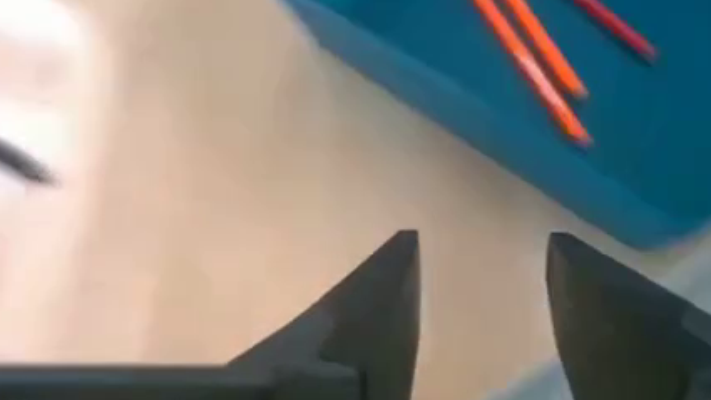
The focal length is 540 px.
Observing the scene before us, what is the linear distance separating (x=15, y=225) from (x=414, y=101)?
23.9 centimetres

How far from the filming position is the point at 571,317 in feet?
0.288

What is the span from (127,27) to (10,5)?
106mm

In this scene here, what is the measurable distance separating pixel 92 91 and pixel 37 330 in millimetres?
148

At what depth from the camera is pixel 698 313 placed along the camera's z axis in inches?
2.69

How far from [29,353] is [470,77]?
272 millimetres

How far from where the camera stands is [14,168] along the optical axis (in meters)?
0.353

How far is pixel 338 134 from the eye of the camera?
303mm

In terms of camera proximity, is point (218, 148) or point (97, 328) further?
point (218, 148)

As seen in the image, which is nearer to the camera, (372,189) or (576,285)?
(576,285)

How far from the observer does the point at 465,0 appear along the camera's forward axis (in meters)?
0.311

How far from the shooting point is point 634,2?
11.21 inches

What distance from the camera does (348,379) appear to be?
0.060m

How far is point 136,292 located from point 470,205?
0.587ft

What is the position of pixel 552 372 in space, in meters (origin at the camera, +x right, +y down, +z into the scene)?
(0.062, 0.054, 0.165)

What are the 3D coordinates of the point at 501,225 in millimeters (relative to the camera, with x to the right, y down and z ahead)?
(72, 12, 260)

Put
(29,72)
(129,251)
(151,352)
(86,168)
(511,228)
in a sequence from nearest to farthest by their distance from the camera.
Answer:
1. (511,228)
2. (151,352)
3. (129,251)
4. (86,168)
5. (29,72)

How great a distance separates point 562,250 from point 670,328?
0.101 ft

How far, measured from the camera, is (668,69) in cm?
26.6

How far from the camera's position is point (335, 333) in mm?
66

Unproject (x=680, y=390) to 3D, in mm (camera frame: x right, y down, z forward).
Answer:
(37, 22, 58)

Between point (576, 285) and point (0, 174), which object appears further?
point (0, 174)

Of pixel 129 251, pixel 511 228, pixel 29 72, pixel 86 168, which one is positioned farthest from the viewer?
pixel 29 72
